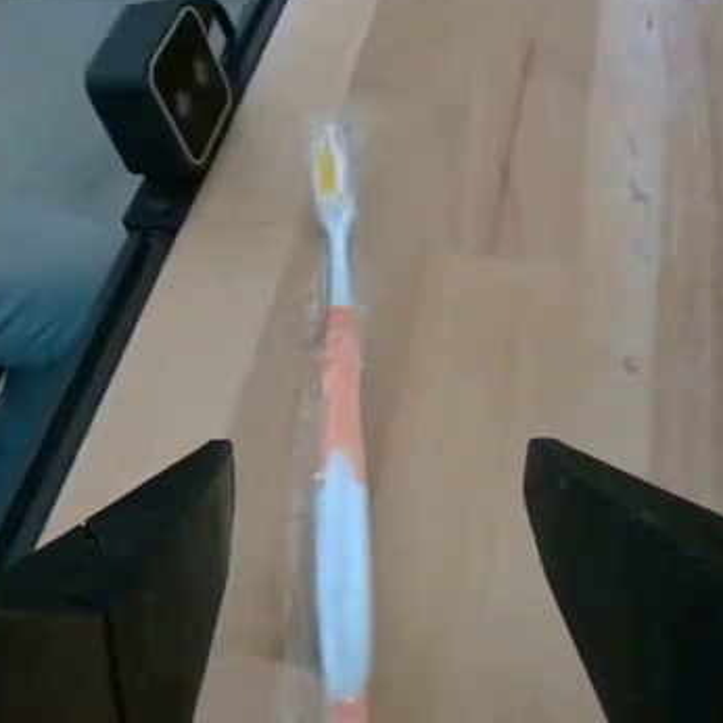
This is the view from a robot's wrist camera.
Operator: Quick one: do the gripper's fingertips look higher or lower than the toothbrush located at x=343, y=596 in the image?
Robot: higher
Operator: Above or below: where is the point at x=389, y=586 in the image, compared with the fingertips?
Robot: below
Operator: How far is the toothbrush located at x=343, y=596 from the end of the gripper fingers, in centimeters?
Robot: 7.3
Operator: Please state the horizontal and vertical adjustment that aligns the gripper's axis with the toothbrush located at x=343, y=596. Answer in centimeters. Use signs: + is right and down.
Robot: [-0.3, 6.1]
